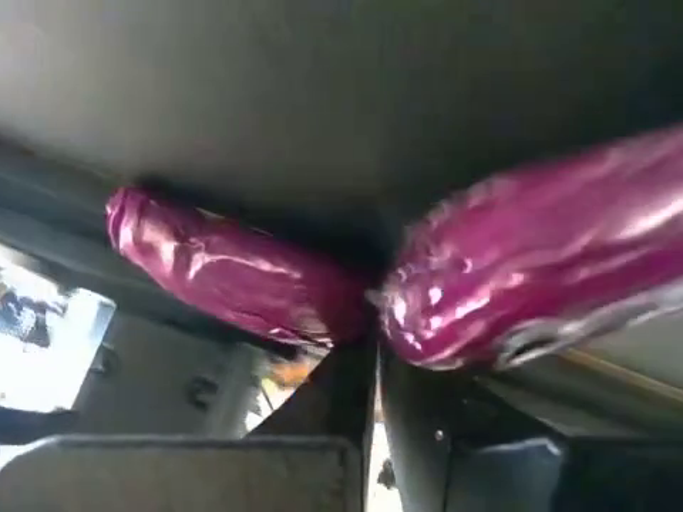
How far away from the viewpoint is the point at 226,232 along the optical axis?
0.09 m

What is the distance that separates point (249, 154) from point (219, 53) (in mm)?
20

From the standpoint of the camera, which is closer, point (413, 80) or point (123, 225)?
point (413, 80)

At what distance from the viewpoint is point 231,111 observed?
7.0 centimetres

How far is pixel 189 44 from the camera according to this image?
0.199 ft

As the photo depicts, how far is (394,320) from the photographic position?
0.253 ft

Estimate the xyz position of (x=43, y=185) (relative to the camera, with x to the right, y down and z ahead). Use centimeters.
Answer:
(-6.7, -1.6, 10.1)

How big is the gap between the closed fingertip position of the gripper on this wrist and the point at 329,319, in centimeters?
2.4

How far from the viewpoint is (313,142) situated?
0.235 feet

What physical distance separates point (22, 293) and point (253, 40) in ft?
0.29

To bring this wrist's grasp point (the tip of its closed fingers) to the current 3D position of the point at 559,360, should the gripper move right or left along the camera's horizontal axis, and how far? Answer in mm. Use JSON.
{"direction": "right", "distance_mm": 45}

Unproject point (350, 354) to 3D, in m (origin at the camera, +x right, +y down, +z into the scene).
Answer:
(0.002, 0.018, 0.085)

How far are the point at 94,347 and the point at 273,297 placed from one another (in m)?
0.04

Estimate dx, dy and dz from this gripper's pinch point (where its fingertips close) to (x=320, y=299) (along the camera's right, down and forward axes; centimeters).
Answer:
(-1.2, -1.2, -2.1)

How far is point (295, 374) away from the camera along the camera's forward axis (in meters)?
0.11

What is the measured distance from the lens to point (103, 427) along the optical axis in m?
0.09

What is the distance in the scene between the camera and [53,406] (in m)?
0.10

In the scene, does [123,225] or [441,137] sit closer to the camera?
[441,137]

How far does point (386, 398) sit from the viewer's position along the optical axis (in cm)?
8.8

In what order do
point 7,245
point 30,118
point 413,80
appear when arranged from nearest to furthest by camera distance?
point 413,80
point 30,118
point 7,245

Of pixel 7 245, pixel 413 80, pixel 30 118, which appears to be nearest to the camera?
pixel 413 80

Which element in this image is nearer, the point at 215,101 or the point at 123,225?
the point at 215,101

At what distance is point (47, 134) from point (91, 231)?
0.084ft

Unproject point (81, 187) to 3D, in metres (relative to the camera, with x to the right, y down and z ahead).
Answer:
(-0.057, -0.015, 0.100)

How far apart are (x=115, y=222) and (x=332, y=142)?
0.160ft
